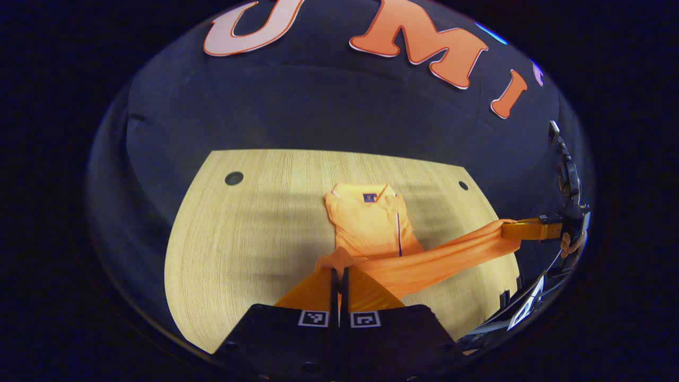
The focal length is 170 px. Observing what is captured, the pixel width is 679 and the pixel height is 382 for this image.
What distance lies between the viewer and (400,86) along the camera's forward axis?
35.5 centimetres

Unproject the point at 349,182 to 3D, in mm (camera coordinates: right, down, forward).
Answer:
(27, -43, 502)

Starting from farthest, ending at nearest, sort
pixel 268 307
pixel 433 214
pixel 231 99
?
pixel 433 214, pixel 231 99, pixel 268 307

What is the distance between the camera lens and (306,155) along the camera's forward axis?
0.561 metres

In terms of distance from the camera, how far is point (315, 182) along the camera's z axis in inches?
18.76

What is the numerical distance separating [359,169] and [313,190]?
0.609 ft

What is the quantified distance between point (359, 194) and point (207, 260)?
1.439ft

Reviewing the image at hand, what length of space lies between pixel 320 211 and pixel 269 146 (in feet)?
1.062

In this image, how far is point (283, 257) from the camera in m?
0.322

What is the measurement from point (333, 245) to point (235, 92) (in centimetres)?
53.0

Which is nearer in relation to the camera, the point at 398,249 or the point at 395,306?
the point at 395,306

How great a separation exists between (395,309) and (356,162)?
549mm

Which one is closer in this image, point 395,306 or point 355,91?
point 395,306

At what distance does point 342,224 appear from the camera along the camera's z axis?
0.395 metres

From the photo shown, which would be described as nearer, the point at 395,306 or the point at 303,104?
the point at 395,306

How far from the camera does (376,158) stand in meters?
0.614

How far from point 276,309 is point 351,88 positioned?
509mm

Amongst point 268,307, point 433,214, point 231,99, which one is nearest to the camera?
point 268,307

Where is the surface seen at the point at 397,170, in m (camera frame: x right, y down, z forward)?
(0.210, -0.106, 0.588)

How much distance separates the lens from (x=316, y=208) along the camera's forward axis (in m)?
0.419

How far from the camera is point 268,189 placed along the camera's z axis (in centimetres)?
43.5

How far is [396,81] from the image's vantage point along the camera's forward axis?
1.130ft

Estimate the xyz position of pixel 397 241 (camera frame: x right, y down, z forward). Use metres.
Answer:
(0.138, 0.125, 0.382)
